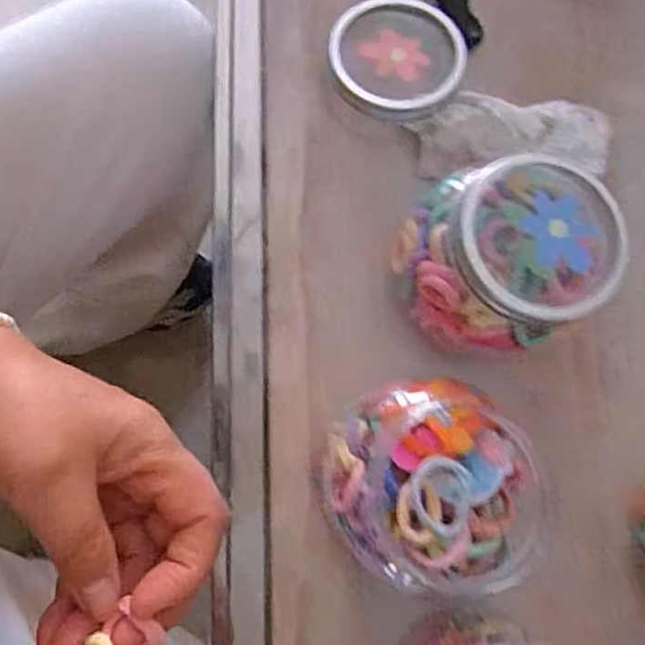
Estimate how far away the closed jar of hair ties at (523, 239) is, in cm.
28.8
